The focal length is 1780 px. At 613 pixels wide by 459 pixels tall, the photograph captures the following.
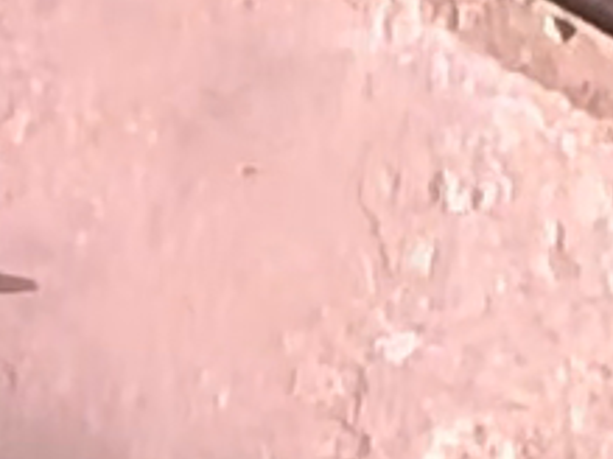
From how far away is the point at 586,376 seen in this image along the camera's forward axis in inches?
60.54

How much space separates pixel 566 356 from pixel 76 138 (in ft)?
1.58

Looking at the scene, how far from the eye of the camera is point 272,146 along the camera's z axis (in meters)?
1.61

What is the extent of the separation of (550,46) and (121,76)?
39.6cm

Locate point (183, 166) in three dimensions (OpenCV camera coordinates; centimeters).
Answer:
(-11.1, -5.7, 160.8)

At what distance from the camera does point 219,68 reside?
1.63 meters

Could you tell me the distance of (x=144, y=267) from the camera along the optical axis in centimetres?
157.4

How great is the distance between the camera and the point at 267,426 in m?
1.53

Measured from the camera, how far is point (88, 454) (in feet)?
5.01

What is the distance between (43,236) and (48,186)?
5.0cm

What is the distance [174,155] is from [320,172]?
0.435 feet

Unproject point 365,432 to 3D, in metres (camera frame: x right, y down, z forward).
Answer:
(0.051, 0.175, 1.528)

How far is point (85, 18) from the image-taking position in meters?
1.65

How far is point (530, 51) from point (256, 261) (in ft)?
1.08

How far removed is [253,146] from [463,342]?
0.26m

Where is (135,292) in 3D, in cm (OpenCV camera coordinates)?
(-15.0, 5.5, 156.2)

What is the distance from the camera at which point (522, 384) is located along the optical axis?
153.6 cm

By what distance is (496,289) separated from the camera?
156.3 cm
